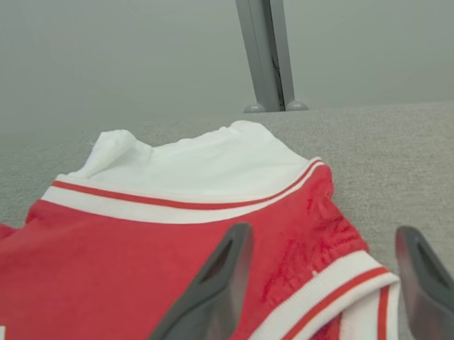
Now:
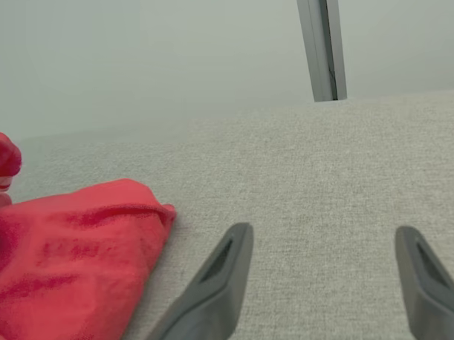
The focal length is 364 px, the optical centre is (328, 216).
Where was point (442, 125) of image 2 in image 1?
[395, 164]
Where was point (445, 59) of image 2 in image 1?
[403, 61]
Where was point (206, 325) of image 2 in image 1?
on the gripper
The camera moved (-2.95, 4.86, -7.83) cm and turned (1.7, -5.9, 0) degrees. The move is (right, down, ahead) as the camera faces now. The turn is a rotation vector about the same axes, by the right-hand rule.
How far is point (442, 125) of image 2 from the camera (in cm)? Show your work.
Same point in image 1: (395, 164)
Lens distortion: small
Without the rotation = (395, 164) rotated by (-1.7, 5.9, 0) degrees = (434, 174)
Parallax in y = 174 − 125 = 49 px
Pixels from centre = 174 − 216 = -42 px
Depth = (focal length × move down − pixels from centre × move ahead) / parallax = (364 × 4.86 − (-42) × (-7.83)) / 49 = (1769.04 − 328.86) / 49 = 1440.18 / 49 = 29.4 cm
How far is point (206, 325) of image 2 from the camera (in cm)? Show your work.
Same point in image 1: it moves with the camera, so can't triangulate
Estimated depth ≈ 7.5 cm
